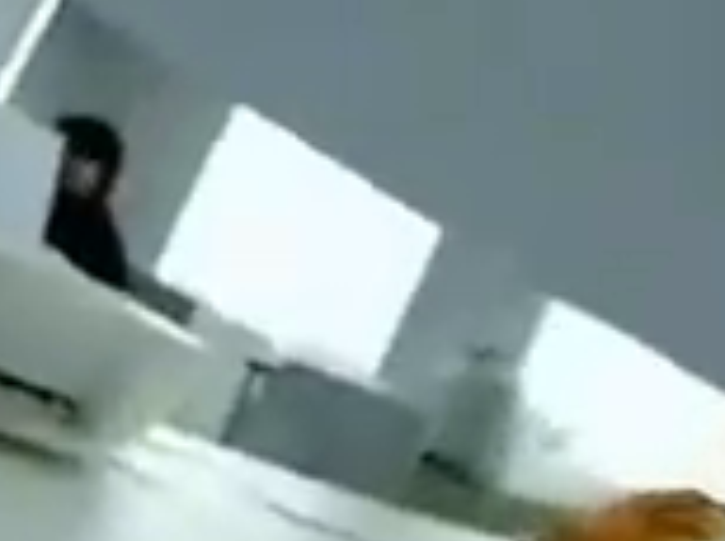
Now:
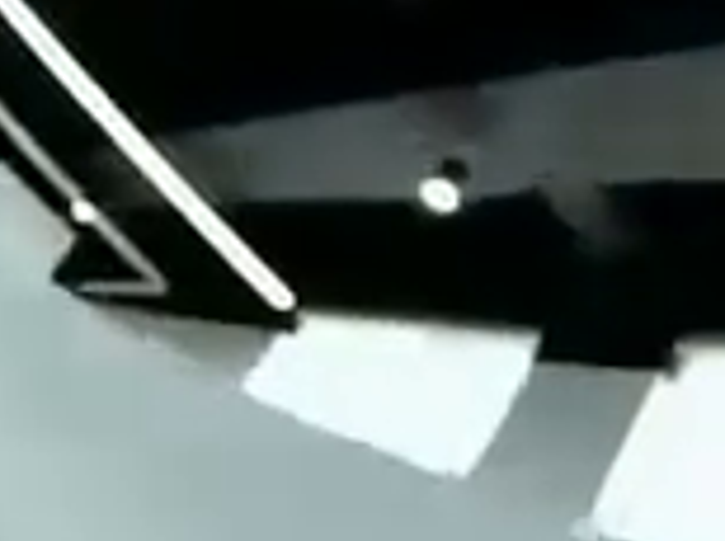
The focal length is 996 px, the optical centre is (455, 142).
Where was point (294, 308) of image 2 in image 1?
out of view
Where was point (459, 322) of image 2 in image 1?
out of view
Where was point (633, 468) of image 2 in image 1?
hidden
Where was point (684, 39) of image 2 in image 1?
out of view
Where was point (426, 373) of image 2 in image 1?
hidden
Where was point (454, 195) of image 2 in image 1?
out of view
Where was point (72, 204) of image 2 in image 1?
out of view
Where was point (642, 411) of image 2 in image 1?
hidden
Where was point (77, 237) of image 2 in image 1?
out of view
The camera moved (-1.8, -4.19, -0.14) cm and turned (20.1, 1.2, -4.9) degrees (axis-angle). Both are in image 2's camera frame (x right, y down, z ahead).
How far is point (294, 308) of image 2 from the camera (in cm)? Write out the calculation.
Same point in image 1: out of view, so can't triangulate
Depth by eye ≈ 498.3 cm
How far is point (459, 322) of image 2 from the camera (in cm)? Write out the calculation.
Same point in image 1: out of view, so can't triangulate
Depth by eye ≈ 432.5 cm
